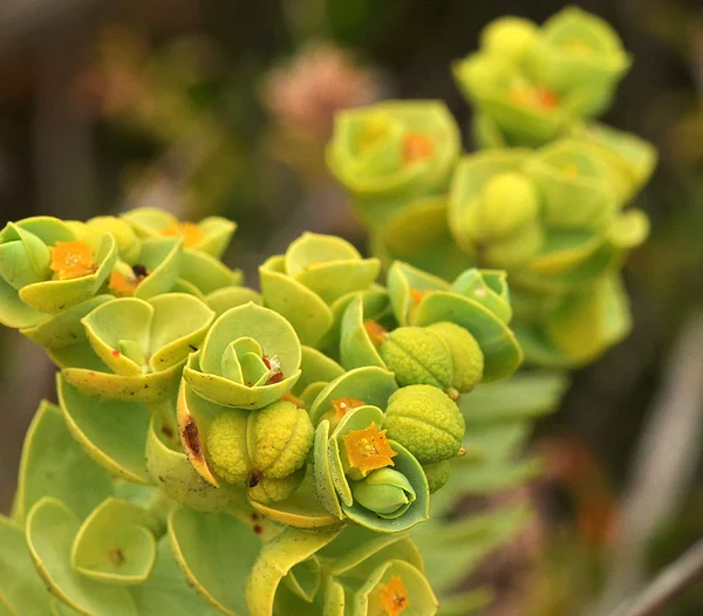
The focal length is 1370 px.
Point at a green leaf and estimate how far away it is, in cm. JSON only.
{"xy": [57, 467], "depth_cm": 6.7}
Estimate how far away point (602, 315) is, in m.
0.082
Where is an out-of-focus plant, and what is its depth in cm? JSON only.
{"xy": [513, 180], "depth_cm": 7.5}
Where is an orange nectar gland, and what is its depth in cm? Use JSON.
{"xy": [368, 449], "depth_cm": 5.7}
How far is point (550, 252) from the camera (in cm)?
7.6
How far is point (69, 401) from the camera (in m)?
0.063
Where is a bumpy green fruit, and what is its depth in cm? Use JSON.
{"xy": [260, 446], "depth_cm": 5.7}
